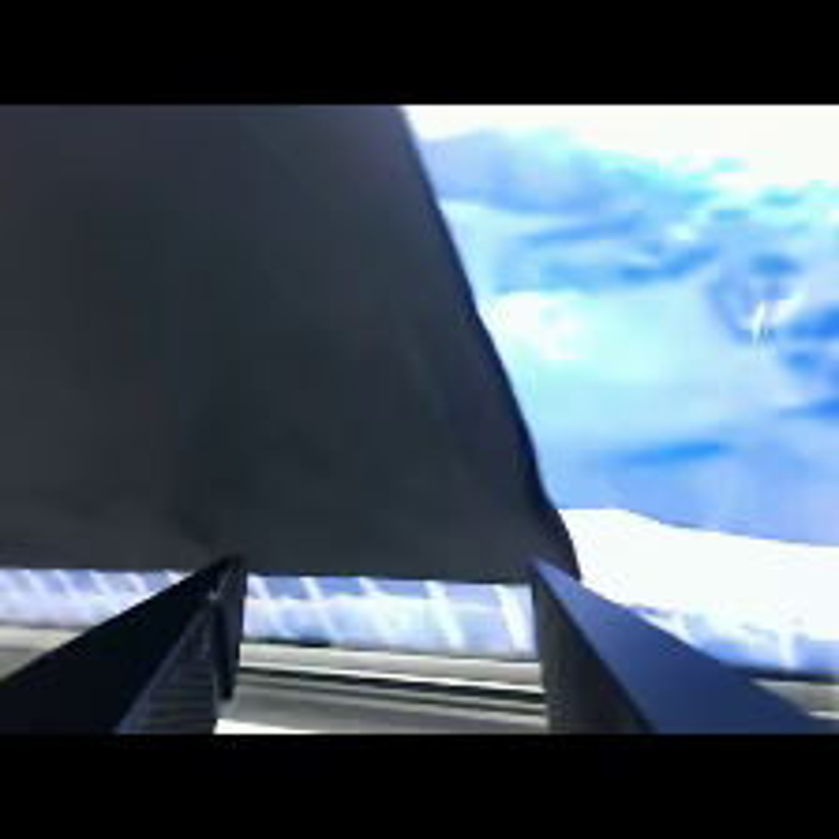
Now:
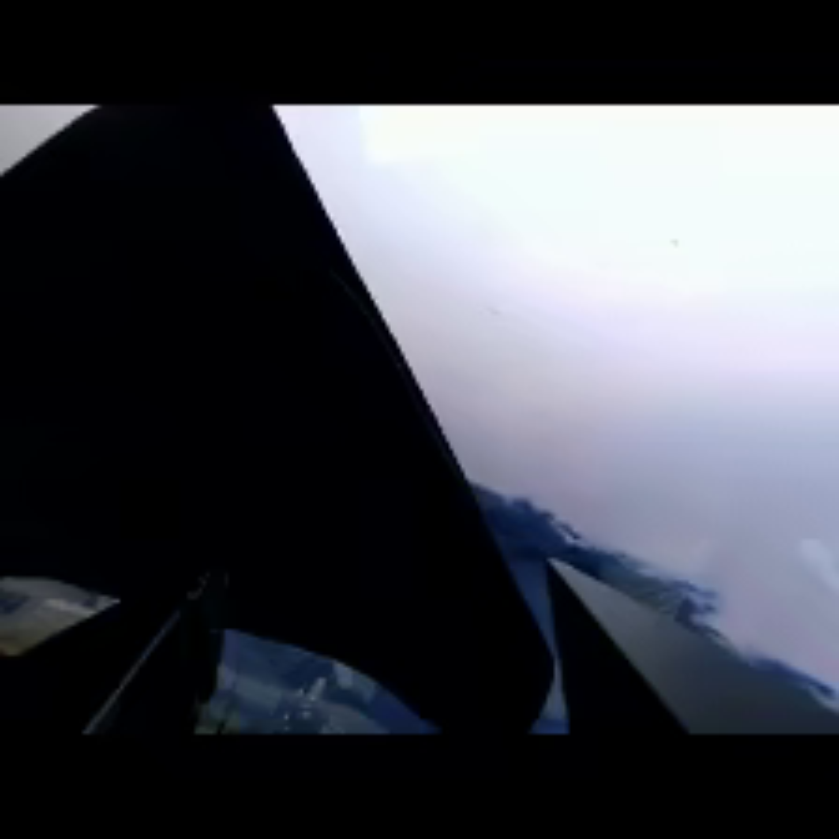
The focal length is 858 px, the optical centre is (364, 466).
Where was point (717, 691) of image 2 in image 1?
on the gripper
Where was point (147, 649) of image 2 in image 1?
on the gripper
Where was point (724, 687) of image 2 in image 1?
on the gripper
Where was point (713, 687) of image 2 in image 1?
on the gripper
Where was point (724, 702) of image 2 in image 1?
on the gripper
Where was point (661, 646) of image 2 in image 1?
on the gripper
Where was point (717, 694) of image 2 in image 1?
on the gripper
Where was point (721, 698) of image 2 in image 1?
on the gripper
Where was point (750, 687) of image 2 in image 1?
on the gripper
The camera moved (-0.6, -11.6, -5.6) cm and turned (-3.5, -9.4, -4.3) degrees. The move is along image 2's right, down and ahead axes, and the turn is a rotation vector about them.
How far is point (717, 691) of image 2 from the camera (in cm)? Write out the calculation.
Same point in image 1: it moves with the camera, so can't triangulate
Depth: about 10.8 cm
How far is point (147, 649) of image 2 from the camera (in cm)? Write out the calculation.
Same point in image 1: it moves with the camera, so can't triangulate
Depth: about 12.6 cm
